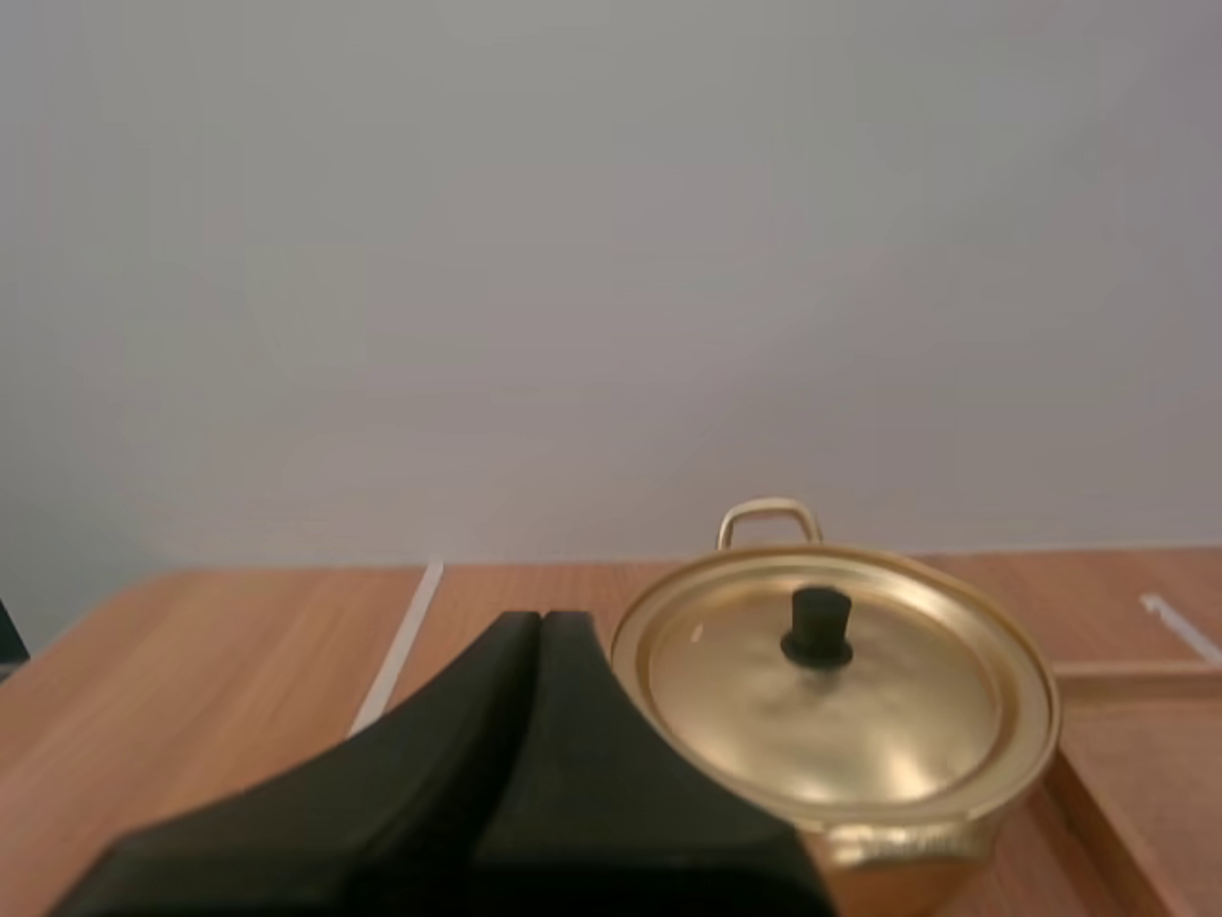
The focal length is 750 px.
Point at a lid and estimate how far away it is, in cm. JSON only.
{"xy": [837, 682], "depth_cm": 27.4}
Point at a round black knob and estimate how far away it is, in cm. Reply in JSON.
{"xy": [816, 644], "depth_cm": 28.2}
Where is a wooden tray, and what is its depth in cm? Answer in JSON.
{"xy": [1135, 782], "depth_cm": 30.9}
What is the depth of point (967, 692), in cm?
27.3
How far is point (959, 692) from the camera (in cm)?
27.3
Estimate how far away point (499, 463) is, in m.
0.484
